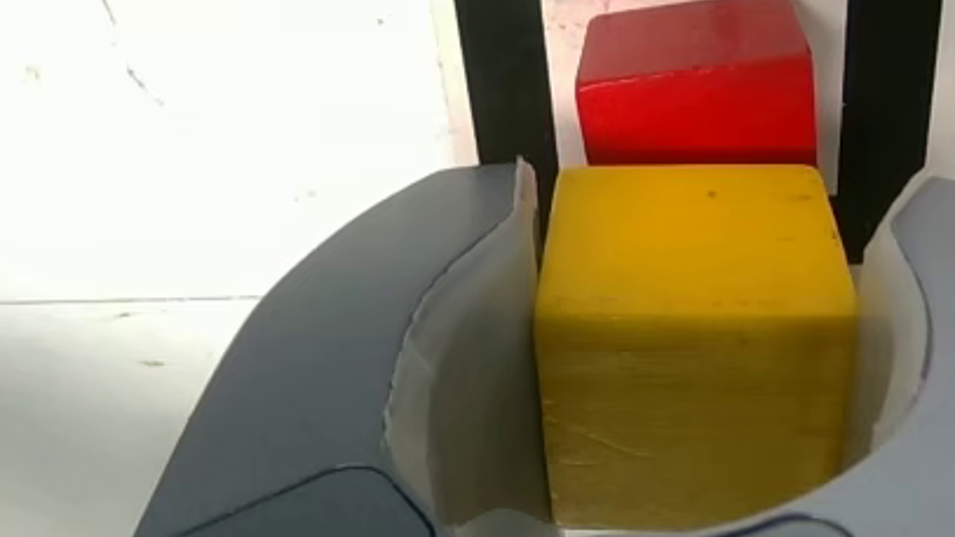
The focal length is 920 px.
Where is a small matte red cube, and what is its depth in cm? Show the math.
Position in the image: (700, 80)
Endpoints: (578, 77), (810, 77)
Size in pixels = 810 - 578 = 232 px
True size ≈ 3.8 cm
Distance from the camera = focal length * true size / size in pixels = 920 * 3.8 / 232 = 15.1 cm
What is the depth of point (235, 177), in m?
0.219
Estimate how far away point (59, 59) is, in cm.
20.9
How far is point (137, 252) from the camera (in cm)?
23.5
